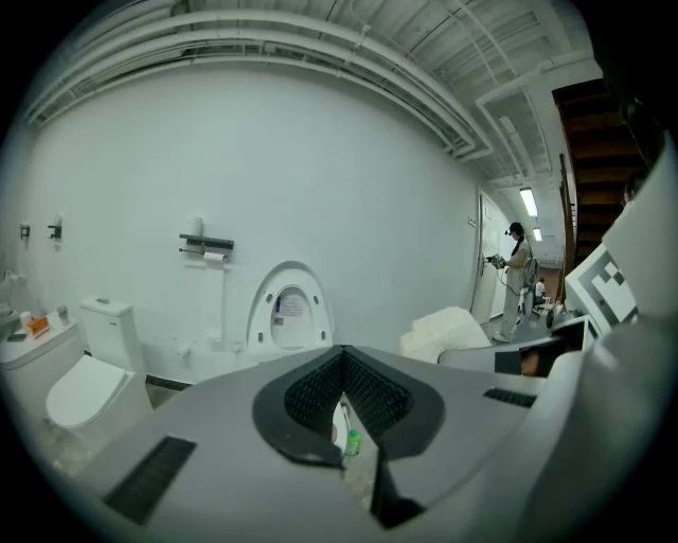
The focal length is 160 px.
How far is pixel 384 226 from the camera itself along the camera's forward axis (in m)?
1.17

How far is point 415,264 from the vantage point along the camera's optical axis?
133.2 cm

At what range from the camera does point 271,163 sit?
83.5cm

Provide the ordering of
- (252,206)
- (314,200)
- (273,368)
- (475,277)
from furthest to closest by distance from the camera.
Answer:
1. (475,277)
2. (314,200)
3. (252,206)
4. (273,368)

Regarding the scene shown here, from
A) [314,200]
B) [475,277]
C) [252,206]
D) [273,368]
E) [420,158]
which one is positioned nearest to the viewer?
[273,368]

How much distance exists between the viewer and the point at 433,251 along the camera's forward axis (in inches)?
56.07

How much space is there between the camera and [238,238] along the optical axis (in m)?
0.81

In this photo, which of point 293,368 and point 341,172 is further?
point 341,172

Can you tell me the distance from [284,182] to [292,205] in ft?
0.50

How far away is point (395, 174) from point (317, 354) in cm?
147.6

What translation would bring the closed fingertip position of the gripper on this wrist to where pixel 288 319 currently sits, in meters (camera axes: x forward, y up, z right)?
(0.654, -0.193, -0.266)

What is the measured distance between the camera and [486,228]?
1952 mm

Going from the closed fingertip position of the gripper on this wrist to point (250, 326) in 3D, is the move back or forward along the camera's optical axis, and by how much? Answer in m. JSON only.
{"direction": "forward", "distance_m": 0.540}

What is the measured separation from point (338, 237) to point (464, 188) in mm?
1962

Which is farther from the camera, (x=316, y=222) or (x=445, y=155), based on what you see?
(x=445, y=155)

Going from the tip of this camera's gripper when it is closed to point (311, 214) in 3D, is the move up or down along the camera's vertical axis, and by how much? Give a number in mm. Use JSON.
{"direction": "up", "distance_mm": 403}

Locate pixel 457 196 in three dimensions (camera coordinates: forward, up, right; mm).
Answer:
(1577, 896, 1413)

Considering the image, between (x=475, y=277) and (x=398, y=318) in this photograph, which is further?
(x=475, y=277)

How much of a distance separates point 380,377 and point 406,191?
4.893 ft

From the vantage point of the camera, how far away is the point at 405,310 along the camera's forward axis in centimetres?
132.6

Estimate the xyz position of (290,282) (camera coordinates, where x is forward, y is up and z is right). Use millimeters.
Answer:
(796, -61, -253)

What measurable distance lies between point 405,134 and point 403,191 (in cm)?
67.1

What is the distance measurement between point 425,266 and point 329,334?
1.10 meters

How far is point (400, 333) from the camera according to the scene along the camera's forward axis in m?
1.33

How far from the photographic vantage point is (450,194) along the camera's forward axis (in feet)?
4.99

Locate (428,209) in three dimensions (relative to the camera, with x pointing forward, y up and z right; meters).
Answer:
(1.363, 0.588, 0.846)

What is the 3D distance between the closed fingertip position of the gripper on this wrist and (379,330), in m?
1.25
